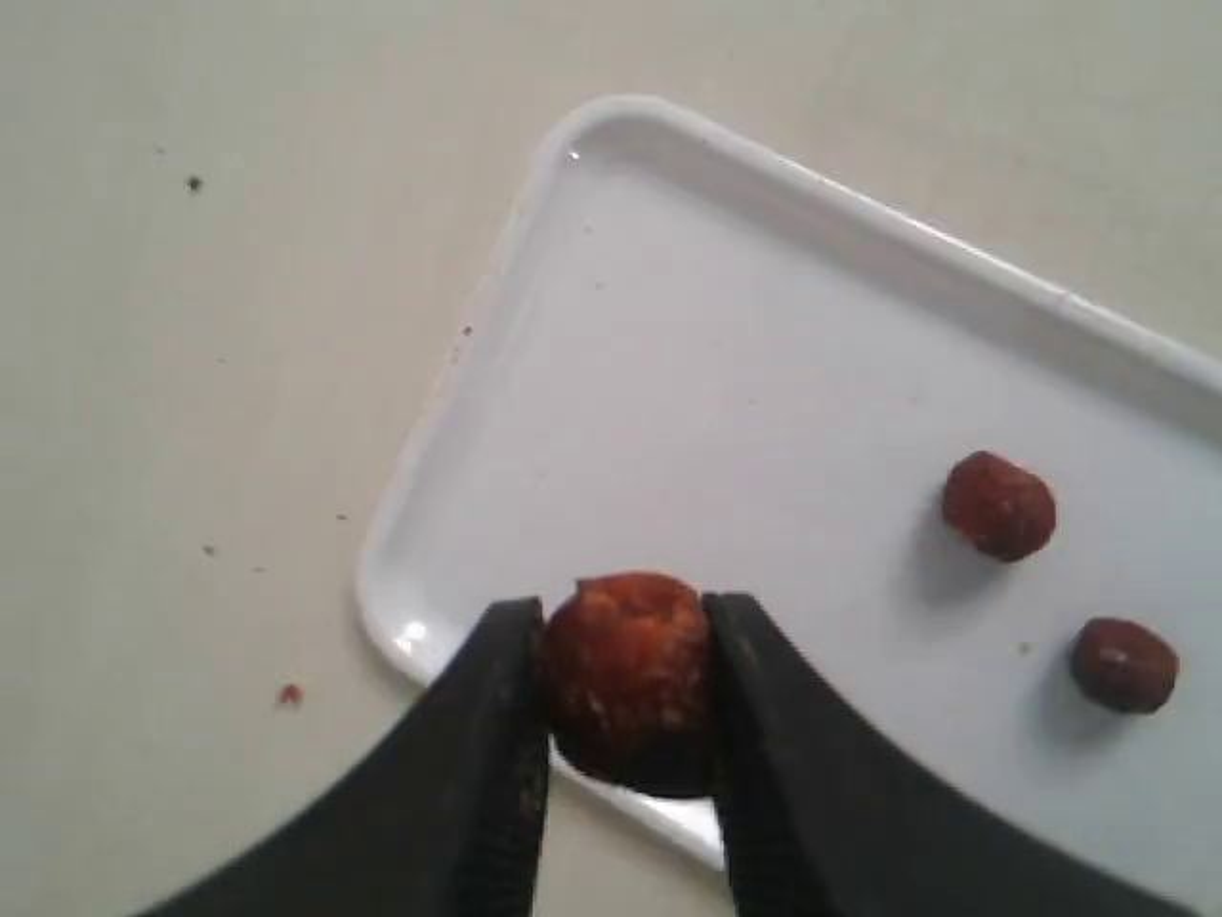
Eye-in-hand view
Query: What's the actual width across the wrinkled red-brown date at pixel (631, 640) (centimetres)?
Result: 1.9 cm
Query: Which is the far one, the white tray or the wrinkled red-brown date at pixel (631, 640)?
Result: the white tray
